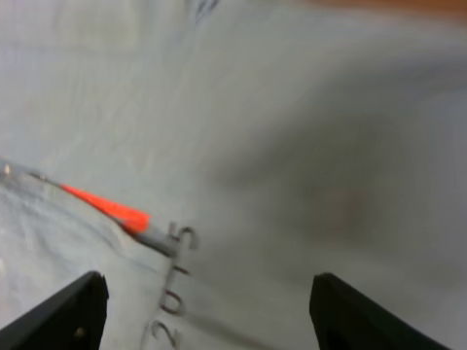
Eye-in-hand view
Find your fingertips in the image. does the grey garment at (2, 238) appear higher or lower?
In the image, the grey garment at (2, 238) appears higher than the fingertips.

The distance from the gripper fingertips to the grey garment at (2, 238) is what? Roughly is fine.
Looks like 6 inches.

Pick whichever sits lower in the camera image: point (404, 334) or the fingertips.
In the camera image, point (404, 334) appears lower than the fingertips.

